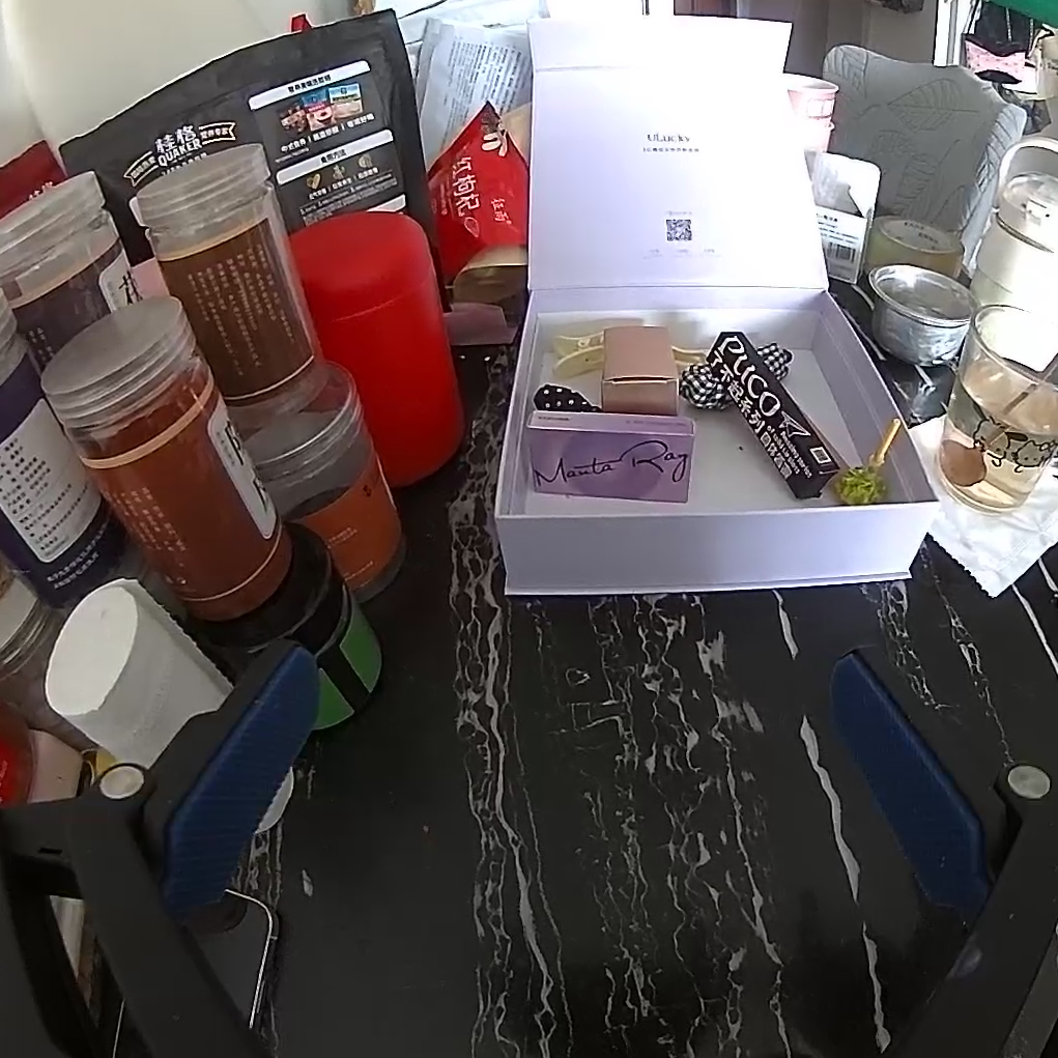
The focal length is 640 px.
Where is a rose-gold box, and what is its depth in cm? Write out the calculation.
Pixel: (640, 371)
Edge pixels: (603, 368), (677, 370)
Size in the image = sqrt((677 - 603)^2 + (370 - 368)^2) = 74 px
Actual size ≈ 4.3 cm
Depth = focal length * actual size / size in the image = 640 * 4.3 / 74 = 37.2 cm
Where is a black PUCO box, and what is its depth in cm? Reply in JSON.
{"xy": [775, 416], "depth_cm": 35.9}
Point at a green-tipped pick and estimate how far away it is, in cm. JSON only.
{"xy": [863, 483], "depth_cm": 32.9}
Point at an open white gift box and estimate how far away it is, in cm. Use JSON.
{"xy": [708, 561], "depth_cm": 30.3}
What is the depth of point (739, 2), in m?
2.92
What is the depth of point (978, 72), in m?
1.34
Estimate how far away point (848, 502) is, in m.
0.34
